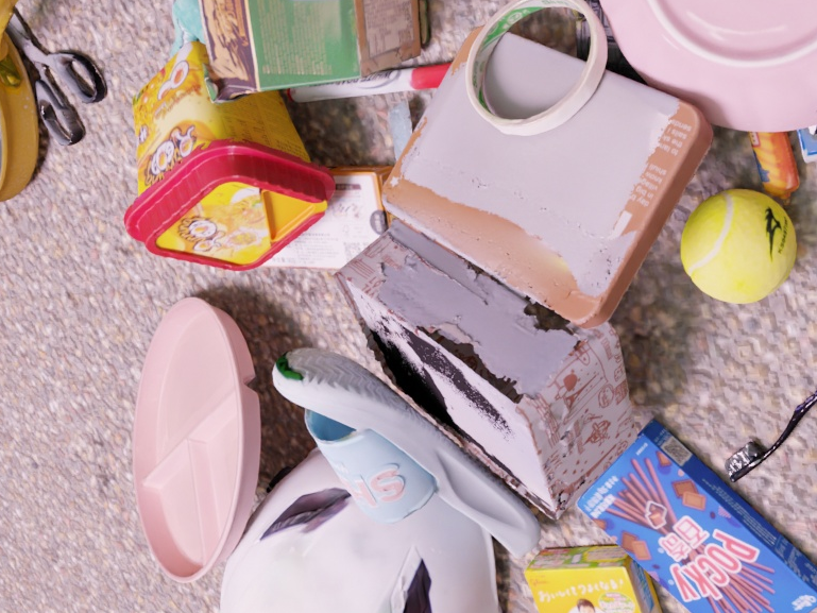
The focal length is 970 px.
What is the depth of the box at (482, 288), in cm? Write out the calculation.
Endpoints: (662, 92), (478, 459)
Physical size ≈ 24.5 cm
Apparent size = √((662 − 478)² + (459 − 92)²) = 411 px
Depth = focal length × physical size ÷ apparent size = 970 × 24.5 ÷ 411 = 57.8 cm
